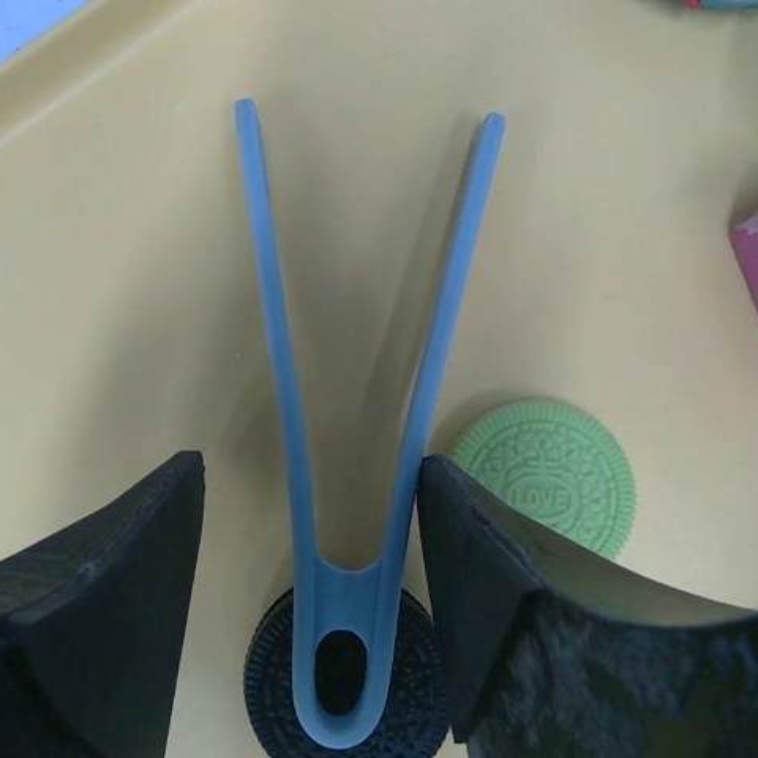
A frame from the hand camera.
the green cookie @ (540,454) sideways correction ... 2.1 in to the right
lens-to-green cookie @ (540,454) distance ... 6.0 in
